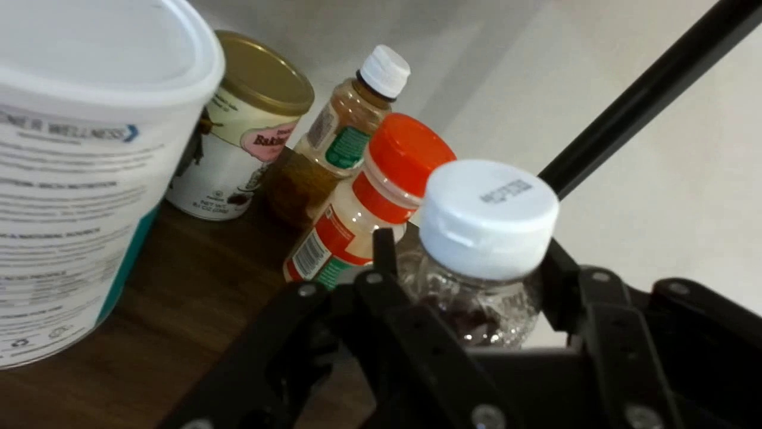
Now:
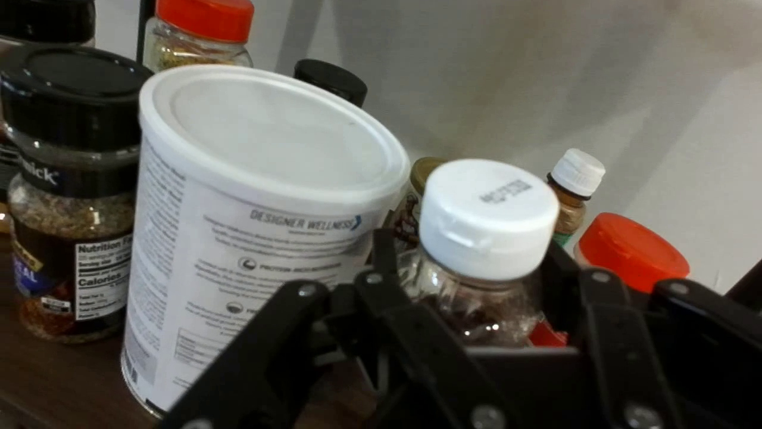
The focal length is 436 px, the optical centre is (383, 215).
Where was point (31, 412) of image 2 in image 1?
out of view
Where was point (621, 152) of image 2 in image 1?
[452, 66]
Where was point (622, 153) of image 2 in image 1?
[452, 67]
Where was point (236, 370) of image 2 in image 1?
on the gripper
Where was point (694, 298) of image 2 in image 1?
on the gripper
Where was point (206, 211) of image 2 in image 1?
out of view
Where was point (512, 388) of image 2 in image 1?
on the gripper
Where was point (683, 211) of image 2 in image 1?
[497, 130]
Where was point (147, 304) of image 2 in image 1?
out of view
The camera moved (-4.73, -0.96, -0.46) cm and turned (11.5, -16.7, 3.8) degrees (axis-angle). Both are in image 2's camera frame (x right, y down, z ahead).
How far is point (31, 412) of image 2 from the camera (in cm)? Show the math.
Same point in image 1: out of view, so can't triangulate
Estimated depth ≈ 18.5 cm
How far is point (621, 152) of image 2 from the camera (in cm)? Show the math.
Same point in image 1: (452, 66)
Lens distortion: small
With the camera's turn undone = (452, 66) rotated by (-11.5, 16.7, -3.8) degrees = (578, 142)
Parallax in x = 578 - 621 = -43 px
Pixels from centre = 578 - 383 = 195 px
Depth = (focal length × move right - pixels from centre × move ahead) / parallax = (436 × (-4.73) - 195 × (-0.46)) / (-43) = (-2062.28 - (-89.7)) / (-43) = -1972.58 / (-43) = 45.9 cm
